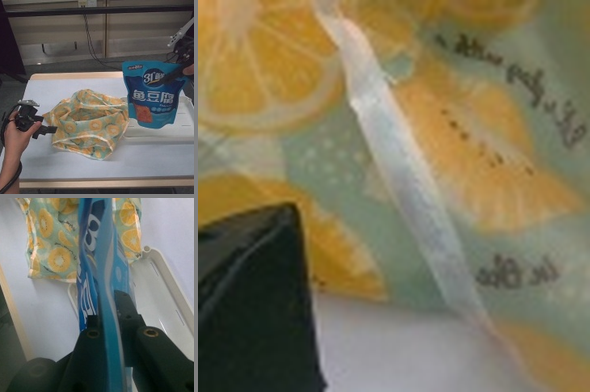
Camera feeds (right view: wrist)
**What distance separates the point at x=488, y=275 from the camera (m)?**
0.139 meters, roughly.

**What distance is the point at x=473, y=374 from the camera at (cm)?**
The camera is 18.0 centimeters from the point at x=473, y=374.

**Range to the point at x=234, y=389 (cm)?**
8.2 centimeters from the camera.

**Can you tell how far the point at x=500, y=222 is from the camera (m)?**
Looks like 0.137 meters.

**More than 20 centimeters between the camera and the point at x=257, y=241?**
No.

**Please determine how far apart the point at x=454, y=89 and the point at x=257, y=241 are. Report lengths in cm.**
I'd say 7.1 centimeters.

